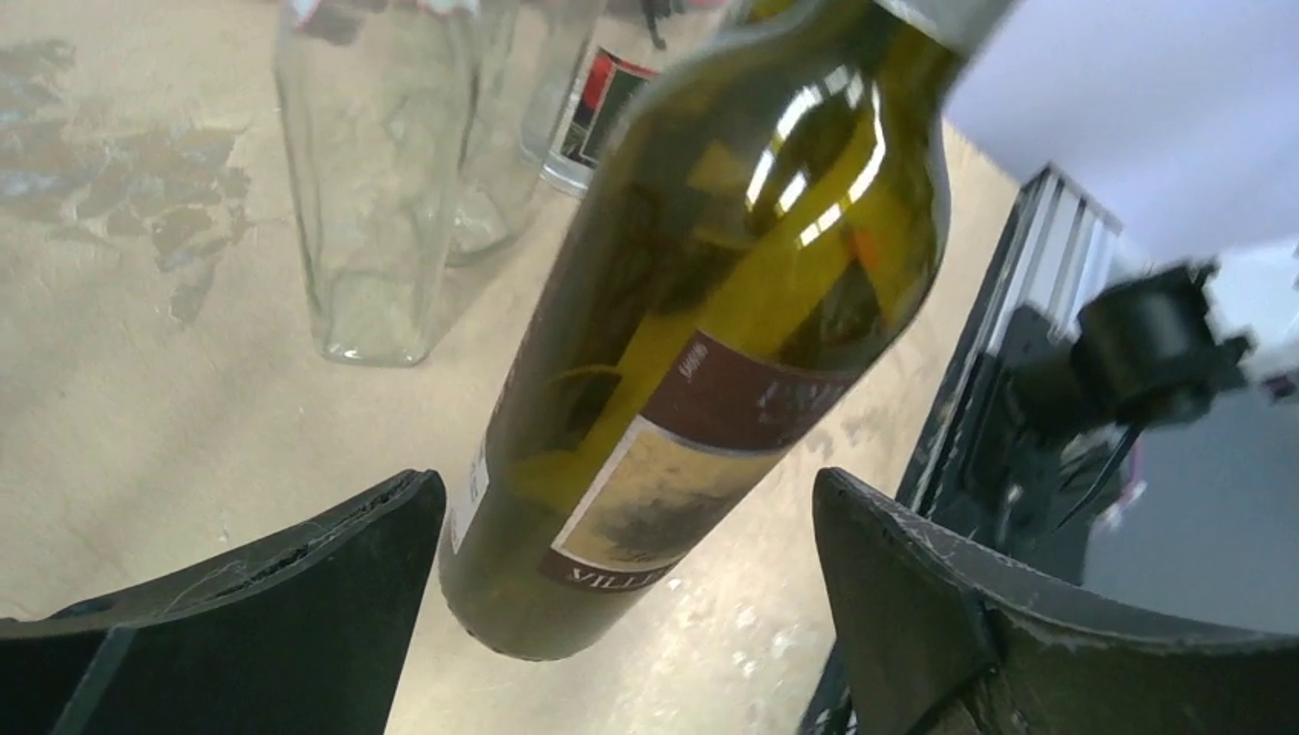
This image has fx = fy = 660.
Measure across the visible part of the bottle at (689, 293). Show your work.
Physical size: about 6.5 cm
Edges: (569, 233), (858, 377)
Size in the image = sqrt((858 - 569)^2 + (377 - 233)^2) = 323 px
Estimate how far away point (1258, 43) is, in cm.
50.6
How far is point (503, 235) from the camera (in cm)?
39.1
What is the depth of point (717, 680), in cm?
33.6
